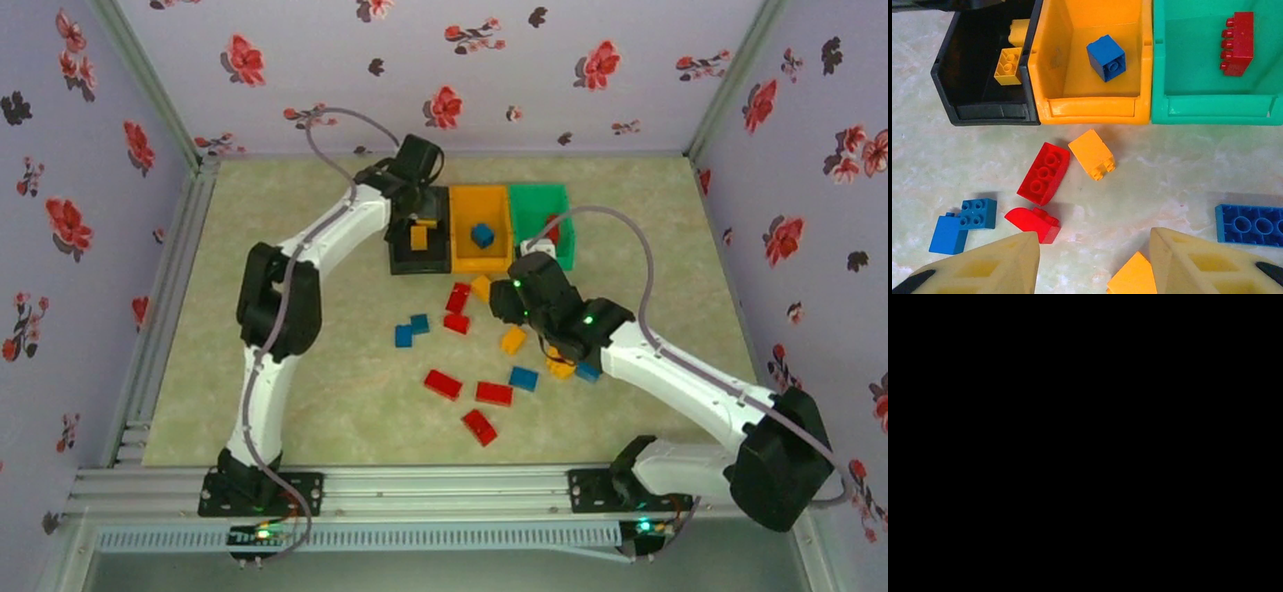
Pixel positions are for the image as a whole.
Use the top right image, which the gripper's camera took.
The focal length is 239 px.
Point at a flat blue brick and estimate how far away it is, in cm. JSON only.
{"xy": [1249, 226], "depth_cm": 19.9}
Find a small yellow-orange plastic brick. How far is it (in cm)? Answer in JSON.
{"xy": [1133, 278], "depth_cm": 19.3}
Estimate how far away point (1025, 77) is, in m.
0.24
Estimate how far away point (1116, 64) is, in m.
0.29
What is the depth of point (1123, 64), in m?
0.29
